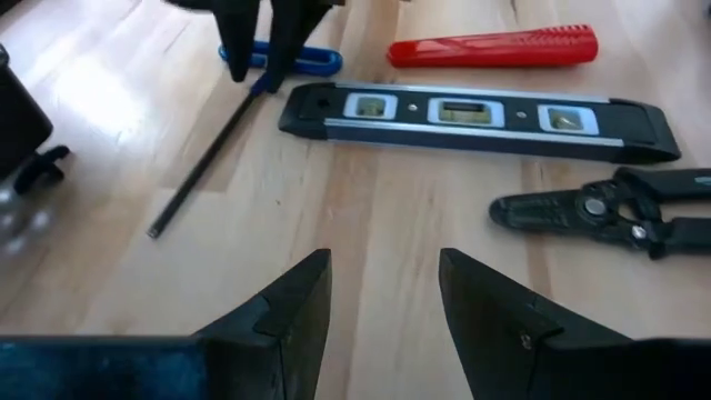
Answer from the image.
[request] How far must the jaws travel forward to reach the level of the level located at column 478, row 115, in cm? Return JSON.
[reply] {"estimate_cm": 12.5}
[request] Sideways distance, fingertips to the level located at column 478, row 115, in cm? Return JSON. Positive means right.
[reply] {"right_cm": 6.2}
